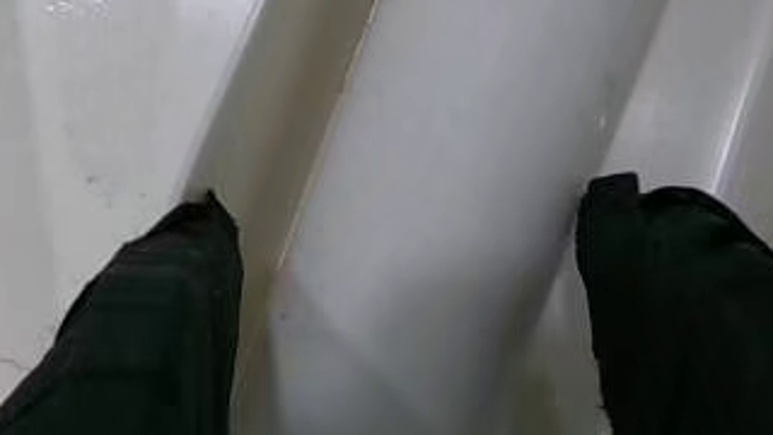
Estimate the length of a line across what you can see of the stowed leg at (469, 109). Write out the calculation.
Actual span: about 2.8 cm
Opposite edges: (355, 64), (598, 160)
Span in pixels = sqrt((598 - 355)^2 + (160 - 64)^2) = 261 px
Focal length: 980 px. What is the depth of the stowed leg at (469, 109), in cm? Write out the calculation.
Depth = focal length * actual span / span in pixels = 980 * 2.8 / 261 = 10.5 cm
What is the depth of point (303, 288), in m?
0.102
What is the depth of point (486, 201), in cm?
10.0
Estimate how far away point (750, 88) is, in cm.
11.2
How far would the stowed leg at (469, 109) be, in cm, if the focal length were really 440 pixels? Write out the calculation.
Depth = focal length * actual span / span in pixels = 440 * 2.8 / 261 = 4.7 cm
